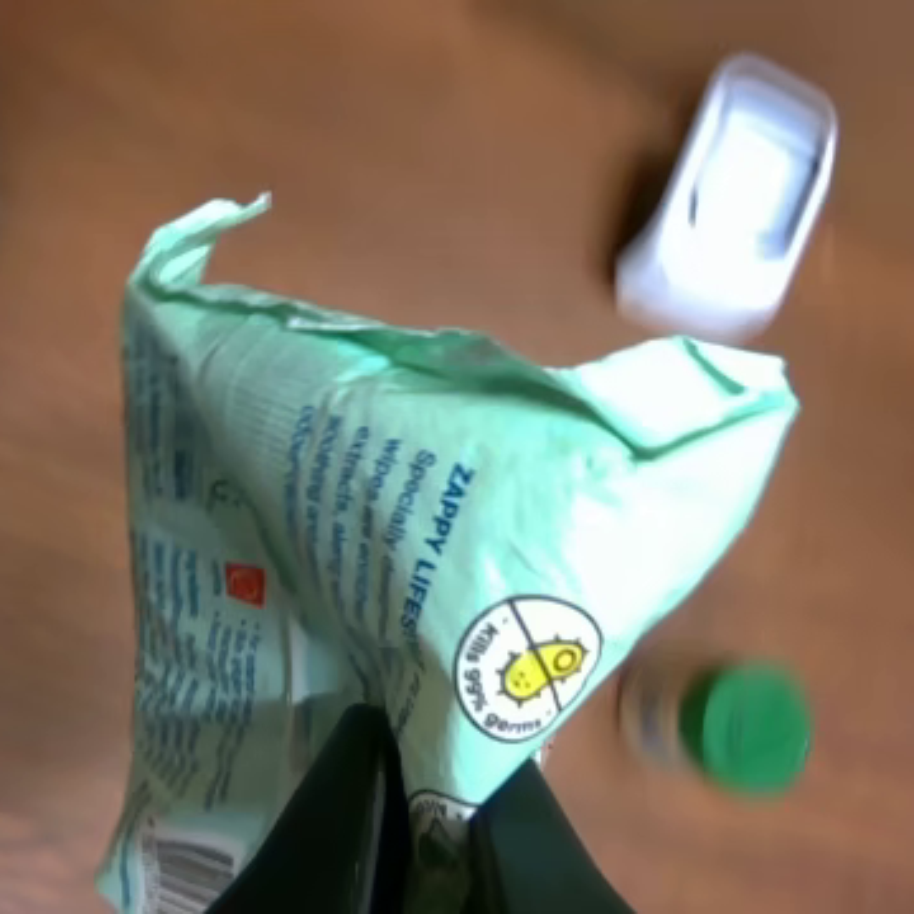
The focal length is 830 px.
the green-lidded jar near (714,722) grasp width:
57 mm
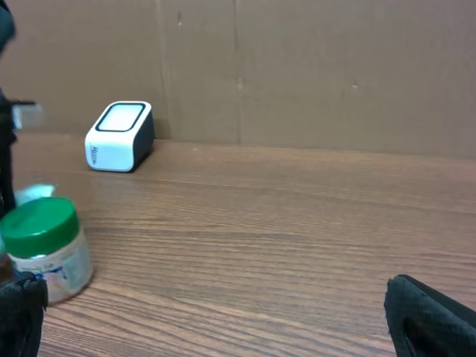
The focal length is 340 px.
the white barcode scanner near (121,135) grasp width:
115 mm
